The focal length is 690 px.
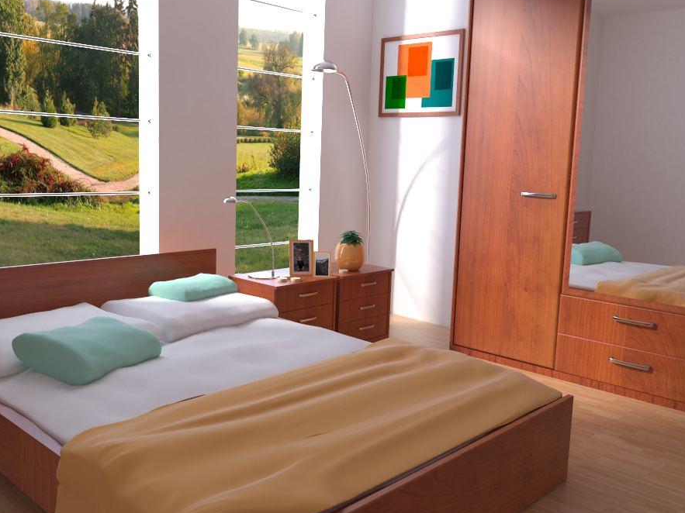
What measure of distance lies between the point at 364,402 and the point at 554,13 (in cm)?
222

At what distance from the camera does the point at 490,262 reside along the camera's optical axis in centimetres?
364

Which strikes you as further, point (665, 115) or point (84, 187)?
point (84, 187)

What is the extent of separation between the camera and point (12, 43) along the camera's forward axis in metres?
4.92

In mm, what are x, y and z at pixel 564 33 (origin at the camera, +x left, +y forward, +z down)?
(-1051, 3262, -1057)

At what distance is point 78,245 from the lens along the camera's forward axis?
5.44 m

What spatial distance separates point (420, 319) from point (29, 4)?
3612 mm

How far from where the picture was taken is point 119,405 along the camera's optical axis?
2.02 meters

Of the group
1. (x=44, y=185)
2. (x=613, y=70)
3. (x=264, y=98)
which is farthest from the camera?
(x=264, y=98)

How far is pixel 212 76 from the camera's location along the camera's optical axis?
3737mm

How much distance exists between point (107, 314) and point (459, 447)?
1.62 meters

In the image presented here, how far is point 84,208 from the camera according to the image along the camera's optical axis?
213 inches

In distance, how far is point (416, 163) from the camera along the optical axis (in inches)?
176

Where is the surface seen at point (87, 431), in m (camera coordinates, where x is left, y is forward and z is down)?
(0.67, 1.80, 0.46)

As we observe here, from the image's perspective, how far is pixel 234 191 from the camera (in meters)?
3.95

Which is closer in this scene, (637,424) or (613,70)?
(637,424)

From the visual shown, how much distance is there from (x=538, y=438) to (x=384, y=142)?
112 inches

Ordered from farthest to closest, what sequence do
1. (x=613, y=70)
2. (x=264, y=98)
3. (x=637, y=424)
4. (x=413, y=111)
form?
(x=264, y=98)
(x=413, y=111)
(x=613, y=70)
(x=637, y=424)

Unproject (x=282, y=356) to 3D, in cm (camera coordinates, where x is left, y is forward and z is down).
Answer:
(22, 258, 38)

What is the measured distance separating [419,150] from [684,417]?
224cm

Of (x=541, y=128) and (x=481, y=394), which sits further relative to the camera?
(x=541, y=128)

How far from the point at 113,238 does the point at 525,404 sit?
168 inches

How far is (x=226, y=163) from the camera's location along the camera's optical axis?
3.88 metres
